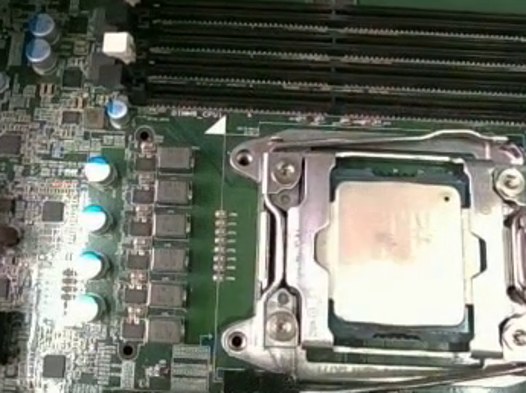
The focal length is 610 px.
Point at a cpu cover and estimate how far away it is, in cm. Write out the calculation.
Position in the image: (398, 159)
Edge pixels: (395, 134), (395, 389)
Size in pixels = 389 - 134 = 255 px
Physical size: about 7.7 cm
Distance = focal length * physical size / size in pixels = 610 * 7.7 / 255 = 18.4 cm
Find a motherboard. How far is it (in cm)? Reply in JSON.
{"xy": [194, 67], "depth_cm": 19.6}
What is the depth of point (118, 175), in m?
0.190
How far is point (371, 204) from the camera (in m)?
0.181
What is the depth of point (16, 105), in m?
0.196
